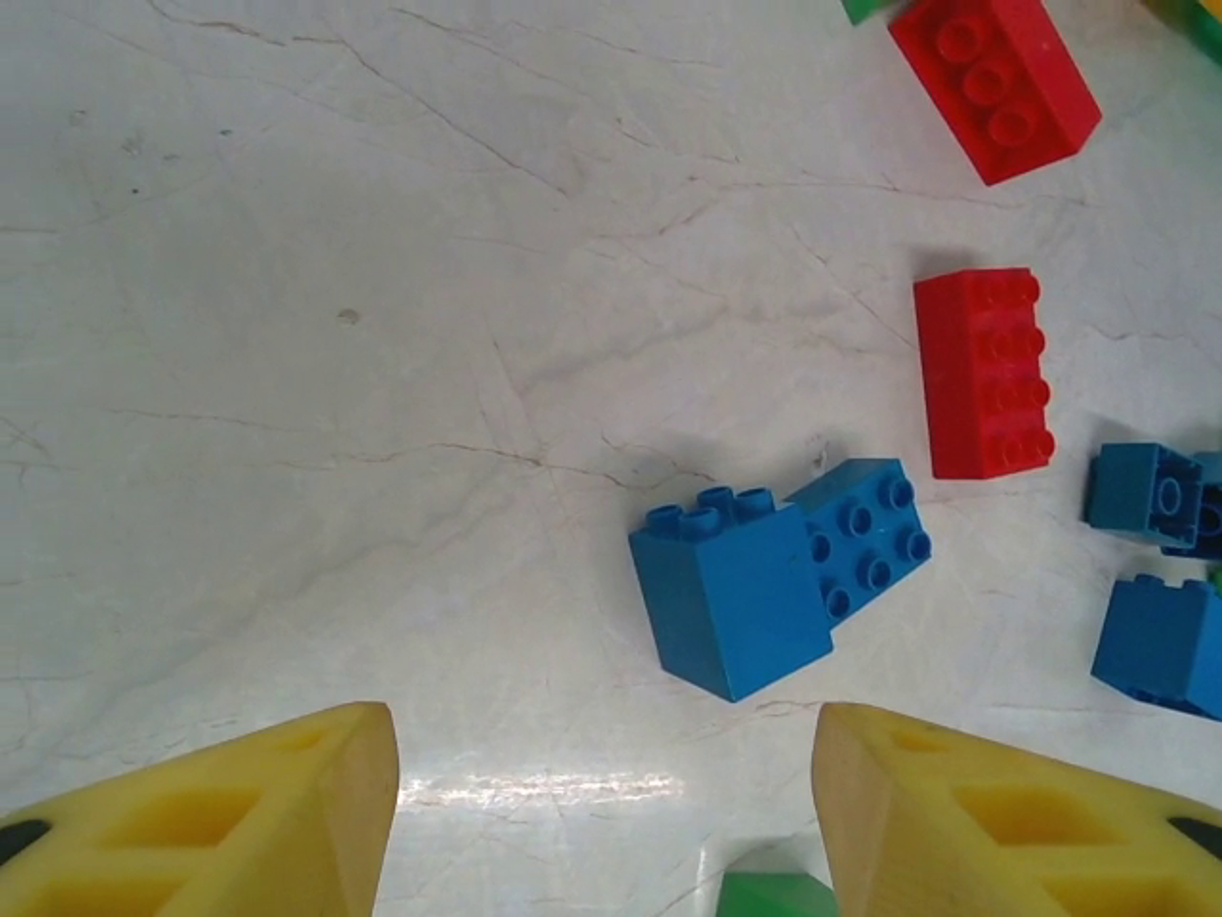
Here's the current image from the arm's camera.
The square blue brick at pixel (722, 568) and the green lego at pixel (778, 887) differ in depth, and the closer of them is the square blue brick.
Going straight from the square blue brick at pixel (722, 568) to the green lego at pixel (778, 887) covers 10.1 cm.
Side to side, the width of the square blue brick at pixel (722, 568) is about 4.2 cm.
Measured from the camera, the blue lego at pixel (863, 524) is 20.1 cm away.
